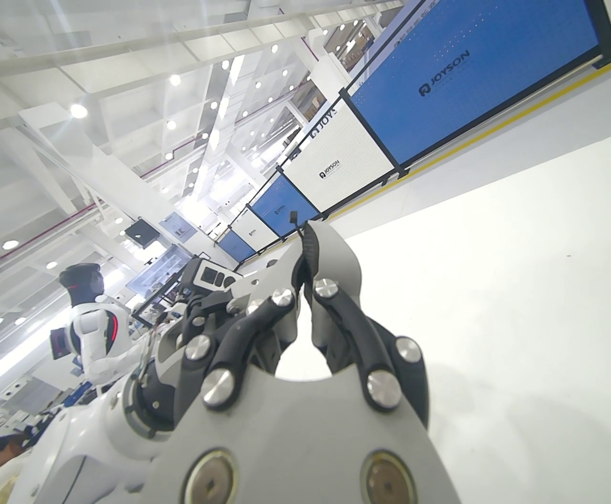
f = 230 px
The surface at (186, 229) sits 4.89 m from the camera.
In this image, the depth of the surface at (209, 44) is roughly 4.97 m.
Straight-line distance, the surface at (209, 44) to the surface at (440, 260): 7.04 m.
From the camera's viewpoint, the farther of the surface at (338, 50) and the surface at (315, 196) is the surface at (338, 50).
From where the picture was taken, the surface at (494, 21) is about 1.44 m away.
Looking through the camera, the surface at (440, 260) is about 0.38 m away.
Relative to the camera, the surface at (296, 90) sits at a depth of 7.03 m.
